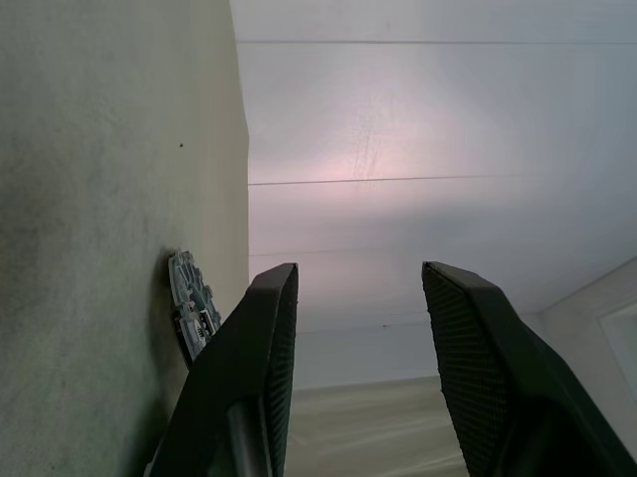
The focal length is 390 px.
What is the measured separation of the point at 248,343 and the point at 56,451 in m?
0.068

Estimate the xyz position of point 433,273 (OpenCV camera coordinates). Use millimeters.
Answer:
(29, 8, 100)

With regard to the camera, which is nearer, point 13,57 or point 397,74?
point 13,57

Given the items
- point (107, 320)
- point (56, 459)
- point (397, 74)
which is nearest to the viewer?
point (56, 459)

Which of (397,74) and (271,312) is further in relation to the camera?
(397,74)

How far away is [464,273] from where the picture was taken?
93mm

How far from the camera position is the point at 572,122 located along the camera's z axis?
2.911 feet

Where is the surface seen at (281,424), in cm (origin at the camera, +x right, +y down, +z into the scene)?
(-0.7, 3.3, 7.0)

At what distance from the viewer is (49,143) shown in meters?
0.102

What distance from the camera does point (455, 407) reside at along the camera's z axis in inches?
3.35

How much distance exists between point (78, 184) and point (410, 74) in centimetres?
80.2

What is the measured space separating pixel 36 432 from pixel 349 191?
0.956m

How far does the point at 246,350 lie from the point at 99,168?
99 mm

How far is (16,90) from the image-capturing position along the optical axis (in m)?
0.091

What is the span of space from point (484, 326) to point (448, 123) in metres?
0.892

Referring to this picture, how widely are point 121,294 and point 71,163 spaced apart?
57 mm

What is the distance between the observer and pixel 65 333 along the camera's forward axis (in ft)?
0.344

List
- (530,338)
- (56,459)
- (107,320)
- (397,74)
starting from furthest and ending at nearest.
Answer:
(397,74) → (107,320) → (56,459) → (530,338)

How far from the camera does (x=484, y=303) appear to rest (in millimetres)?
75

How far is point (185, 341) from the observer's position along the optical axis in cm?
18.1

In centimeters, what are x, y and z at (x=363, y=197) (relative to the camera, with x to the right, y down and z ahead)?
(11.6, -12.1, 103.5)

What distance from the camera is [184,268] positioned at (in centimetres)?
19.6
